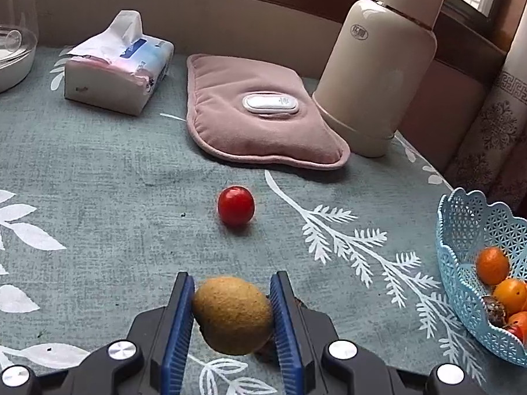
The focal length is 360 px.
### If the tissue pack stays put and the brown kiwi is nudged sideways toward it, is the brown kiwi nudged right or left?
left

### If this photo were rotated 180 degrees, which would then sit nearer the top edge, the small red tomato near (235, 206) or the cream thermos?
the small red tomato

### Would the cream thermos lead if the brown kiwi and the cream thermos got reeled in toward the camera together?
no

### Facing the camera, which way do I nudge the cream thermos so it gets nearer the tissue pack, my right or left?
right

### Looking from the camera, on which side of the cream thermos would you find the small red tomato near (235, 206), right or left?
left

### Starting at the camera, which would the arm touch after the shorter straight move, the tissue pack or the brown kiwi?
the brown kiwi

